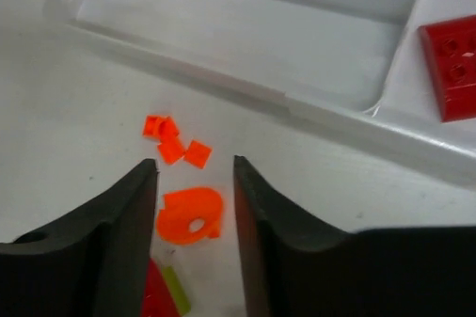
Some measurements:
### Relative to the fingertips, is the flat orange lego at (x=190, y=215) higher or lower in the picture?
Lower.

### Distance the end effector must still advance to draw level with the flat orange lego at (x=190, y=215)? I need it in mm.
31mm.

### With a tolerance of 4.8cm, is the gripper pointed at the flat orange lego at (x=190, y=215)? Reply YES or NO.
NO.

